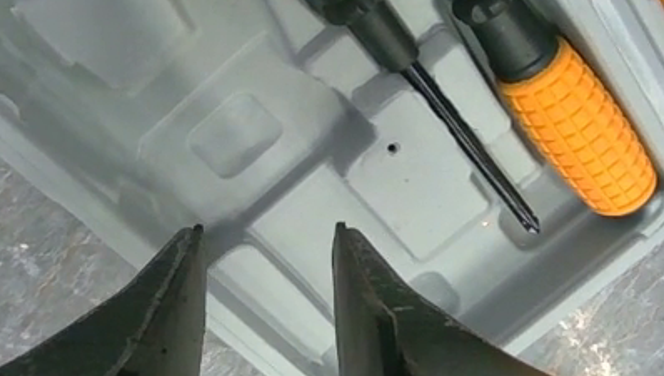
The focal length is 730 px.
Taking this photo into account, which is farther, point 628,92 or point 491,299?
point 491,299

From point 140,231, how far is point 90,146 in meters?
0.02

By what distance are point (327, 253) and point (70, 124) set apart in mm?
75

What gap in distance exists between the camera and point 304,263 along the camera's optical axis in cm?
19.6

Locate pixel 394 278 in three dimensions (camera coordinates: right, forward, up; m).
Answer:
(0.009, 0.115, -0.014)

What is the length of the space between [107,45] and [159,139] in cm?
3.0

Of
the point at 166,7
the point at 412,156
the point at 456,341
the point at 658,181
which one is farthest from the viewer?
the point at 658,181

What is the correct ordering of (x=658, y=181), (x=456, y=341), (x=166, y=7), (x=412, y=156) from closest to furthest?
1. (x=456, y=341)
2. (x=166, y=7)
3. (x=412, y=156)
4. (x=658, y=181)

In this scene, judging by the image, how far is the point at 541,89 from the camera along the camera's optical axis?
6.94 inches

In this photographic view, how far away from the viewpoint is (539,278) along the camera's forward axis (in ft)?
0.69

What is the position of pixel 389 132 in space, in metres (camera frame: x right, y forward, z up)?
(0.013, 0.176, 0.014)

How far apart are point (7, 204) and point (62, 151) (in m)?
0.03

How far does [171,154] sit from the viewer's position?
177 millimetres

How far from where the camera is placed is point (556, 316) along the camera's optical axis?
0.687ft

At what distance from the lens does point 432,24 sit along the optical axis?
172 millimetres

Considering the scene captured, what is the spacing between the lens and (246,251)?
18.7cm

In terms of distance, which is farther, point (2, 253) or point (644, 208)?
point (644, 208)

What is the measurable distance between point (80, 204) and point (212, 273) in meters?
0.04

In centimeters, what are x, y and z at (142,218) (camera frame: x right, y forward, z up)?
(-4.7, 17.7, -0.7)

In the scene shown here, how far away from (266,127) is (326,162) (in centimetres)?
1.7

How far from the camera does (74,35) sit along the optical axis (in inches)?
5.85

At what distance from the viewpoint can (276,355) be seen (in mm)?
192

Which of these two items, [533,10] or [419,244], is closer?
[533,10]
